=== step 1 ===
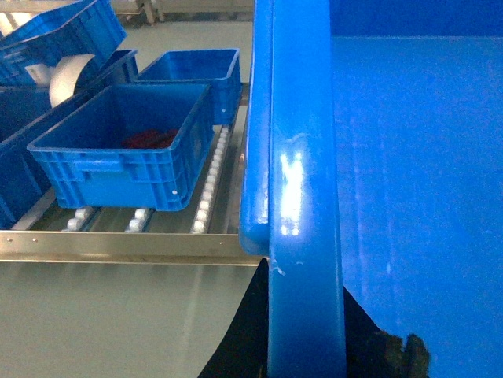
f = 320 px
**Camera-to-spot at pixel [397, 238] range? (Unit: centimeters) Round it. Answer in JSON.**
{"result_cm": 23}

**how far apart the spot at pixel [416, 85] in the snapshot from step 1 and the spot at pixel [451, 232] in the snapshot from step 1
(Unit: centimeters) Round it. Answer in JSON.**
{"result_cm": 13}

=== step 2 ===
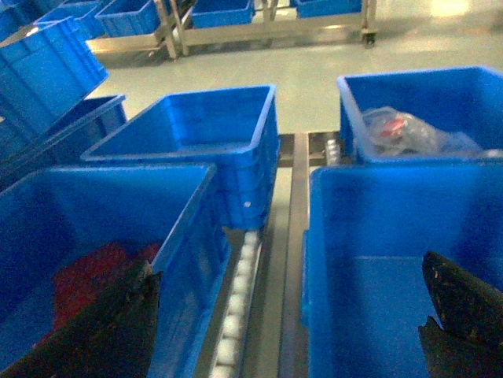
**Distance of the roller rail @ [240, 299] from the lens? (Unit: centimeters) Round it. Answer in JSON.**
{"result_cm": 47}

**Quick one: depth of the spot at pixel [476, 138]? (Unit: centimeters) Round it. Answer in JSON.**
{"result_cm": 77}

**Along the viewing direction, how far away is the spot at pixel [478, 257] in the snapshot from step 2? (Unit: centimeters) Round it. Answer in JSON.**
{"result_cm": 46}

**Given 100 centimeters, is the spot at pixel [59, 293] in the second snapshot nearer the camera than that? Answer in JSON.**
{"result": true}

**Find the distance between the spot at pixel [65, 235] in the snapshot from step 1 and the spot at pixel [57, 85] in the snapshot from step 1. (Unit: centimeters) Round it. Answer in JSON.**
{"result_cm": 51}

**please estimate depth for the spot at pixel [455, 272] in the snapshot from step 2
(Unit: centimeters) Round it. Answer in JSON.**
{"result_cm": 8}

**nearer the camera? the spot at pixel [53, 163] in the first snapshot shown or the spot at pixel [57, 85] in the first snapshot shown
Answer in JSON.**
{"result": "spot at pixel [53, 163] in the first snapshot shown"}

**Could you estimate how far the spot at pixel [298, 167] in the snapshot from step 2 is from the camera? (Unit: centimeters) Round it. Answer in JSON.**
{"result_cm": 74}

